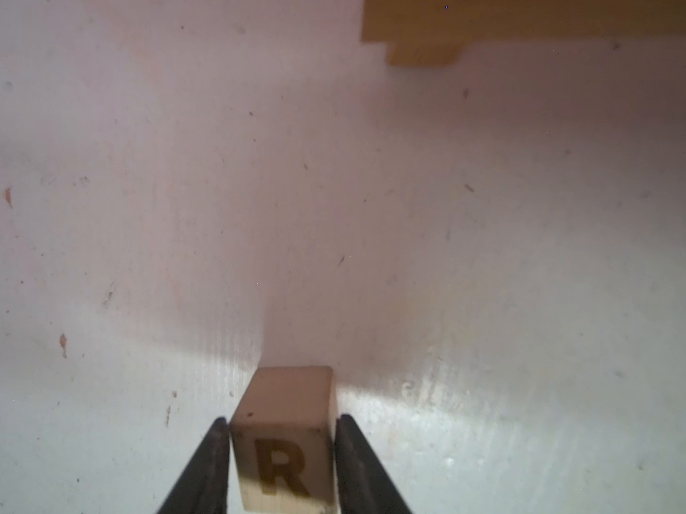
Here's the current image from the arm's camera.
- camera range to pixel (x=468, y=373): 0.113 meters
- depth of pixel (x=395, y=269): 0.107 meters
- depth of pixel (x=136, y=125): 0.100 meters
- distance from pixel (x=325, y=444) to pixel (x=220, y=1): 0.125 meters
- depth at pixel (x=296, y=207): 0.104 meters
- camera depth of pixel (x=2, y=272): 0.112 meters
- pixel (x=296, y=207) → pixel (x=136, y=125) length: 0.063 meters
- camera depth of pixel (x=325, y=444): 0.082 meters
